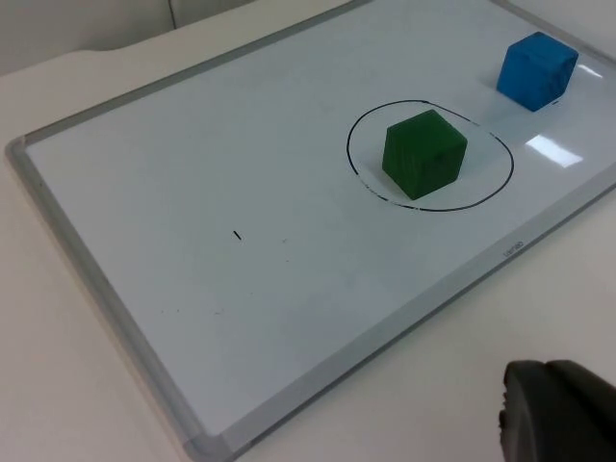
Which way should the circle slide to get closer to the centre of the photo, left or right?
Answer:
Left
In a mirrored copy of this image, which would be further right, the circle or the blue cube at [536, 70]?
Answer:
The circle
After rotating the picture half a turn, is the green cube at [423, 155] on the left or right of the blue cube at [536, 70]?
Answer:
Right
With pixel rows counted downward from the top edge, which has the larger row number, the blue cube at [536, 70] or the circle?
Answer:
The circle
